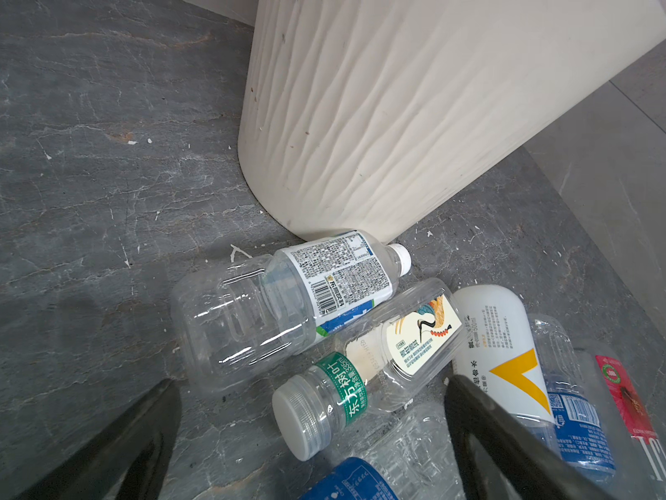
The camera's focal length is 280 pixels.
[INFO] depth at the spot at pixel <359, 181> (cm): 20.0
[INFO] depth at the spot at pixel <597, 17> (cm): 11.7
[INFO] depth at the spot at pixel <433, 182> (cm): 20.3
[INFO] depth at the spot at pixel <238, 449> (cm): 17.8
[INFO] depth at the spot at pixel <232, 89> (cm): 32.8
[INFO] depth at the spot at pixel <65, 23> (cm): 25.8
